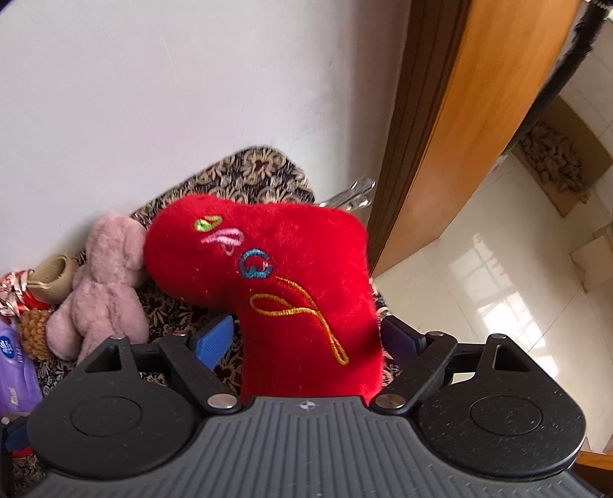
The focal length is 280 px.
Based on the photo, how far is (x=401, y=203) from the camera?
1.402 ft

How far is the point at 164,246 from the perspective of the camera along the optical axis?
0.168 metres

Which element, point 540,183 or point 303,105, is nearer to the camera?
point 303,105

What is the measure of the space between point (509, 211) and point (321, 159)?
1047mm

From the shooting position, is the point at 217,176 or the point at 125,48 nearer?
the point at 125,48

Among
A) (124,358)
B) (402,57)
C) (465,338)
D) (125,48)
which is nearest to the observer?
(124,358)

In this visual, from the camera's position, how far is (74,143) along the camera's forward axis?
14.9 centimetres

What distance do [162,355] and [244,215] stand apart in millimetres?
97

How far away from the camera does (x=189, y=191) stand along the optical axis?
24.3 cm

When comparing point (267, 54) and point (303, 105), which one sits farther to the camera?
point (303, 105)

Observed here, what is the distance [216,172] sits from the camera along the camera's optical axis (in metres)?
0.247

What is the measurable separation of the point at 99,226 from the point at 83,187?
5.1 centimetres

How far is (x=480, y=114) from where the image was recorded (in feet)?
0.943

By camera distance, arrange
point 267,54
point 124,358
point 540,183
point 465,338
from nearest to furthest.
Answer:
point 124,358 → point 267,54 → point 465,338 → point 540,183

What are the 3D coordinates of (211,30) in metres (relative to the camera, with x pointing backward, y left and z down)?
(-0.141, 0.064, -0.149)

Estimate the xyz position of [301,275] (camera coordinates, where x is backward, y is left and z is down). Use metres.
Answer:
(-0.140, 0.002, 0.012)

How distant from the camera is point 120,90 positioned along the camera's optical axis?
0.142 metres

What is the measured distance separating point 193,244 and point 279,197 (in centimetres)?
9.5

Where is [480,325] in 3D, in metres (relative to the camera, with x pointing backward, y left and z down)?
(-0.802, -0.586, 0.255)

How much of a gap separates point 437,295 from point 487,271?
23.9 centimetres

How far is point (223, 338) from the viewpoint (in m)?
0.118

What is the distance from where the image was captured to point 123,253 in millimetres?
171
